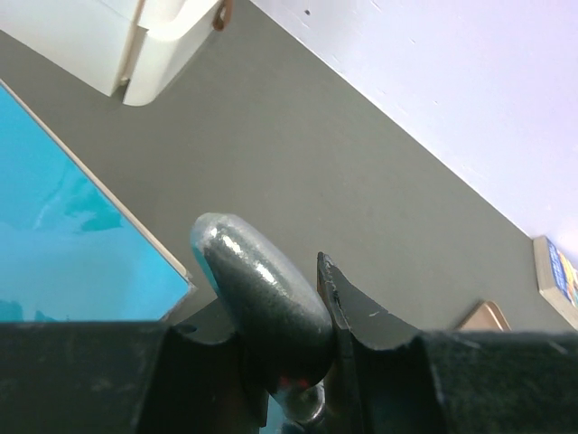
**If I'm looking through this camera, how far away is point x=104, y=192? No need to be exact.**
0.25 m.

**Using depth, how far is point x=420, y=23 from point x=269, y=312? No need to be exact.**
About 0.48 m.

**Let me know the depth of point x=269, y=312. No need to be exact.**
It's 0.07 m away.

**Based on this photo, what's the distance between point x=208, y=82 and point x=83, y=400? No need to be exact.**
0.37 m

**How far back from the lens is point x=83, y=400? No need to be exact.**
Roughly 0.03 m from the viewpoint.

